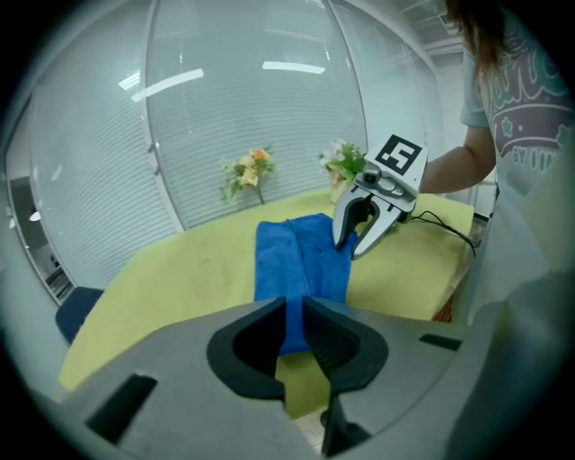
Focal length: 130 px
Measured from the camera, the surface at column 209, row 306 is 0.160 metres away.
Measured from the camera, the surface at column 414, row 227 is 0.229 metres away.
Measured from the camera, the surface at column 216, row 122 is 0.401 metres away.
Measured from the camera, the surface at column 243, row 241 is 0.313 metres away.
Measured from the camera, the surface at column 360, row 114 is 0.584 metres away.
